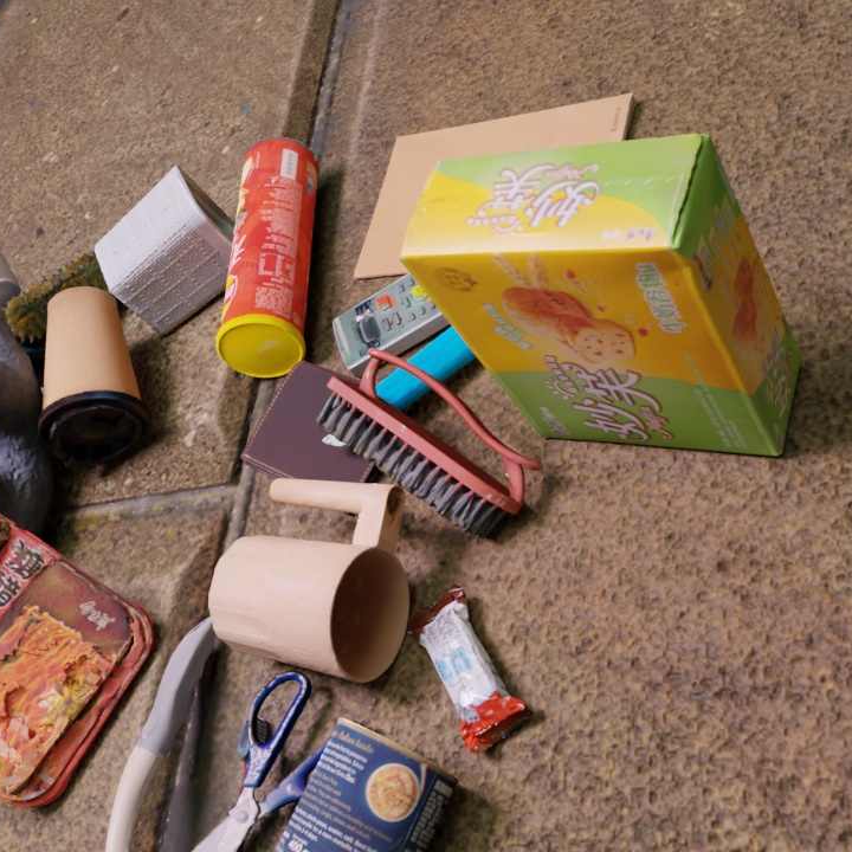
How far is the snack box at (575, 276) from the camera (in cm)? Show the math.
Opposite edges: (403, 264), (765, 266)
Physical size parallel to the image plane ≈ 20.4 cm
Apparent size = sqrt((765 - 403)^2 + (266 - 264)^2) = 362 px
Focal length ≈ 1090 px
Depth = focal length * physical size / apparent size = 1090 * 20.4 / 362 = 61.4 cm
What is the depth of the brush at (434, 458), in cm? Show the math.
Opposite edges: (334, 373), (523, 506)
Physical size parallel to the image plane ≈ 15.1 cm
Apparent size = sqrt((523 - 334)^2 + (506 - 373)^2) = 231 px
Depth = focal length * physical size / apparent size = 1090 * 15.1 / 231 = 71.3 cm
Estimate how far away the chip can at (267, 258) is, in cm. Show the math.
Opposite edges: (276, 138), (257, 378)
Physical size parallel to the image plane ≈ 20.3 cm
Apparent size = sqrt((276 - 257)^2 + (378 - 138)^2) = 241 px
Depth = focal length * physical size / apparent size = 1090 * 20.3 / 241 = 91.8 cm
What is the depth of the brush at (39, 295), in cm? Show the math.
Opposite edges: (13, 332), (101, 271)
Physical size parallel to the image plane ≈ 10.2 cm
Apparent size = sqrt((101 - 13)^2 + (332 - 271)^2) = 107 px
Depth = focal length * physical size / apparent size = 1090 * 10.2 / 107 = 103.9 cm
